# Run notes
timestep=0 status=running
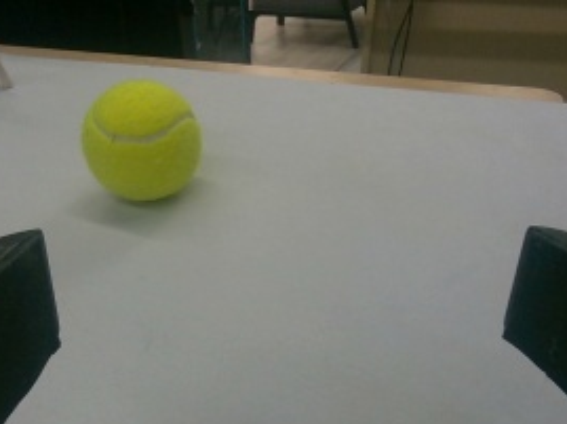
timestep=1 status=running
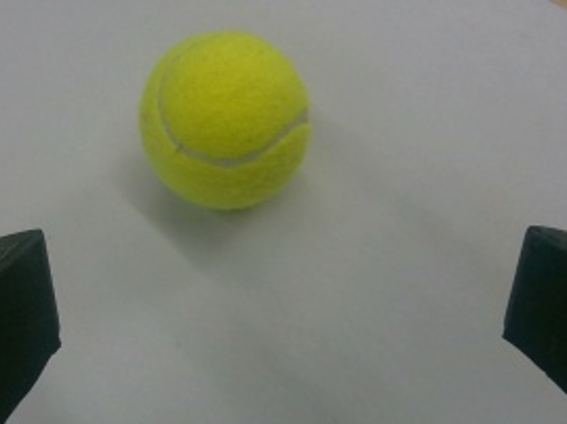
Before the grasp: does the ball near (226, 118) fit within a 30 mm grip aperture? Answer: No.
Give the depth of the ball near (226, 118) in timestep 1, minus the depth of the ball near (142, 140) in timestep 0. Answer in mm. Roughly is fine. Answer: -81 mm.
